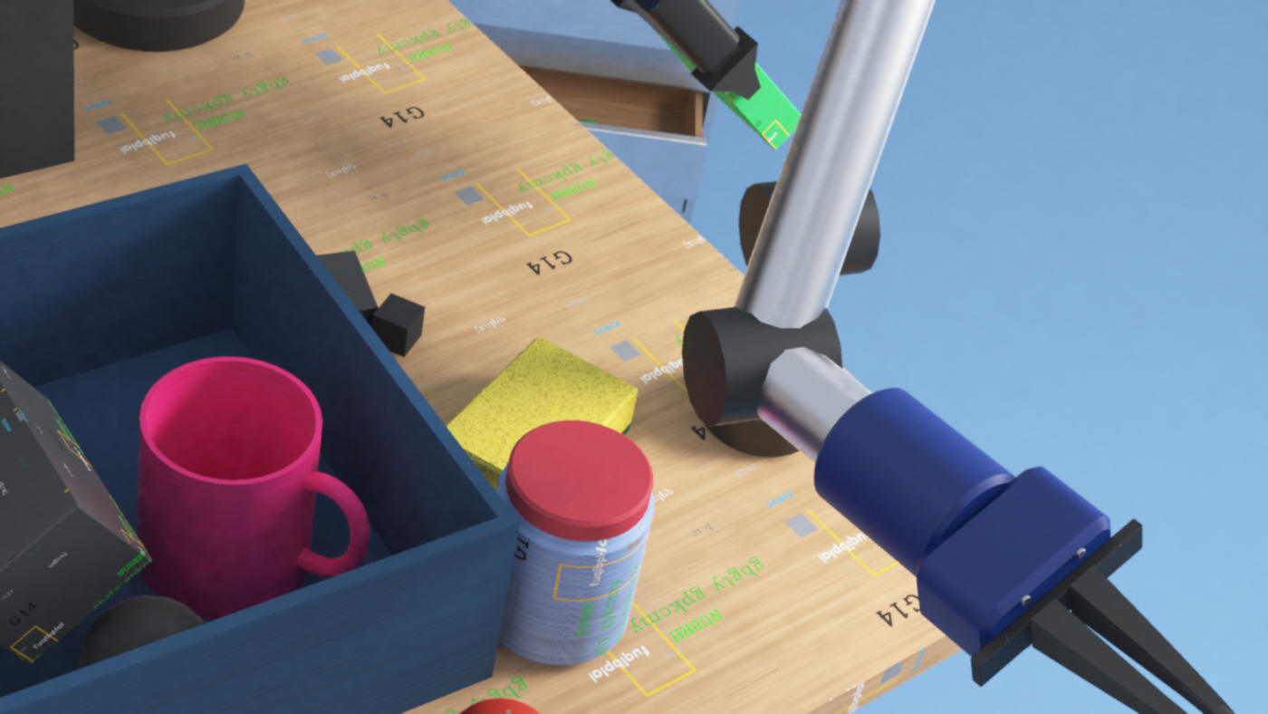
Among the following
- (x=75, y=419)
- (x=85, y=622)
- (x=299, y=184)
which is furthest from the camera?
(x=299, y=184)

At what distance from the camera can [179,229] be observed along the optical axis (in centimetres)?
131.9

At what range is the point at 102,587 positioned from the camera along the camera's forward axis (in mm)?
1121

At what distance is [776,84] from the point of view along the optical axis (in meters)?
3.236

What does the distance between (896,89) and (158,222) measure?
0.428 metres

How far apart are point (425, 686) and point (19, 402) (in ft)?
0.820

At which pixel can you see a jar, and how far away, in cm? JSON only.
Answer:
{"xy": [574, 539], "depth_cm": 118.2}

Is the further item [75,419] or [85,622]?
[75,419]

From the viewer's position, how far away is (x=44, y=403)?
1187 millimetres

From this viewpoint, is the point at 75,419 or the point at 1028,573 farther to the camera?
the point at 75,419

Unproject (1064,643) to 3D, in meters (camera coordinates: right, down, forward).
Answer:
(0.185, 0.123, 1.014)

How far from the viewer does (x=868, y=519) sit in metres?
1.073

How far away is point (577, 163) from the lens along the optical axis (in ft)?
5.134

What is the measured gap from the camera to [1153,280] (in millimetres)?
3051

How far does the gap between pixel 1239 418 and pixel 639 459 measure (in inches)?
71.77

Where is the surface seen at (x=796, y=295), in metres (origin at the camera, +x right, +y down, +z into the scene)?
(0.078, -0.029, 1.128)

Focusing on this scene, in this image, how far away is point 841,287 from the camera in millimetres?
2944

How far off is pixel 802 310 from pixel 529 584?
208 millimetres

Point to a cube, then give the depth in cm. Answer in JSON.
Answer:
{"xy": [398, 323], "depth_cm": 139.1}
